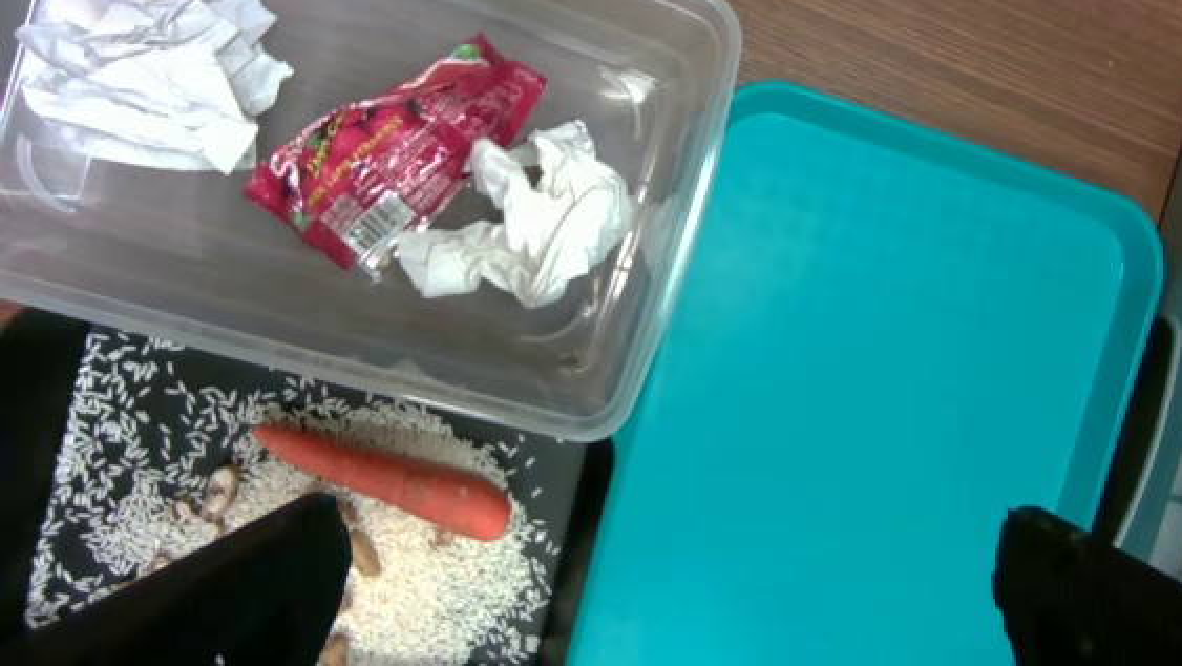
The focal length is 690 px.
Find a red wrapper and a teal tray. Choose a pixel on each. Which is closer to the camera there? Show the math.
Red wrapper: at (366, 175), depth ≈ 32.2 cm
Teal tray: at (889, 383), depth ≈ 40.1 cm
Depths: 32.2 < 40.1
Closer: red wrapper
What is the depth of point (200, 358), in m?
0.332
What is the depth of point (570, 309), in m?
0.362
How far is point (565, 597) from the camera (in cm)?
37.3
